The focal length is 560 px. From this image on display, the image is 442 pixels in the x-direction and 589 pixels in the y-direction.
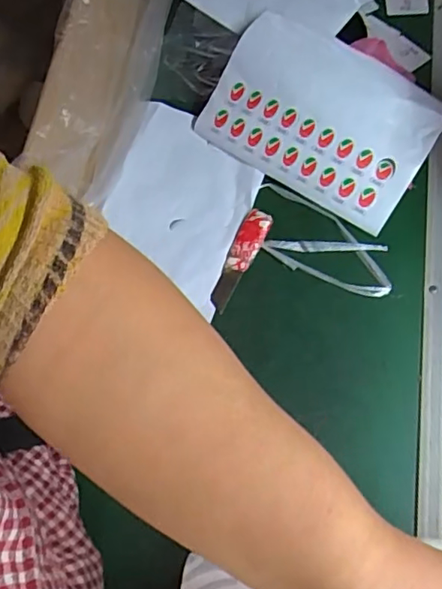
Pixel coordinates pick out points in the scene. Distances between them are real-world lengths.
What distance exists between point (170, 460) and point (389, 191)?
15.88 inches

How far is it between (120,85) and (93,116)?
0.061 meters

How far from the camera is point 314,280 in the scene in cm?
53.5

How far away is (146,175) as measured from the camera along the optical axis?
0.590 metres

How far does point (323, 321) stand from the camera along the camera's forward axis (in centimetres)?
51.8

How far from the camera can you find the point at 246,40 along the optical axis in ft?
1.966

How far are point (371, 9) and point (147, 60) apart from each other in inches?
11.20

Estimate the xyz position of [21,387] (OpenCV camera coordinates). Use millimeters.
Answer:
(-86, 40, 248)

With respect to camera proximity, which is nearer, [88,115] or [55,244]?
[55,244]

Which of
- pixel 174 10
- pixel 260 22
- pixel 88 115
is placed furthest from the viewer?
pixel 174 10

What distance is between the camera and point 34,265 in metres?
0.241

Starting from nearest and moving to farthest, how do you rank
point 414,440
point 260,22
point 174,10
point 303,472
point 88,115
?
point 303,472 < point 414,440 < point 88,115 < point 260,22 < point 174,10

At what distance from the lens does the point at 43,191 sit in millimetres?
250

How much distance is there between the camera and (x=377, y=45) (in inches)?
23.96

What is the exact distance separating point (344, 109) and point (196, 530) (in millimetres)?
454

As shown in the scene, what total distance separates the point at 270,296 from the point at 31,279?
0.320 metres

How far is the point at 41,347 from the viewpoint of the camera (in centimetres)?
24.0

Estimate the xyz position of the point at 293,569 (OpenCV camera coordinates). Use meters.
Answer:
(0.028, 0.104, 0.216)

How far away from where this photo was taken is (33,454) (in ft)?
1.442

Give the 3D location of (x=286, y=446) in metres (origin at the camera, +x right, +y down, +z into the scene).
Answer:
(0.027, 0.062, 0.231)

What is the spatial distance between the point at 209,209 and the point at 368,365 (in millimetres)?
218

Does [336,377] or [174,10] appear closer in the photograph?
[336,377]
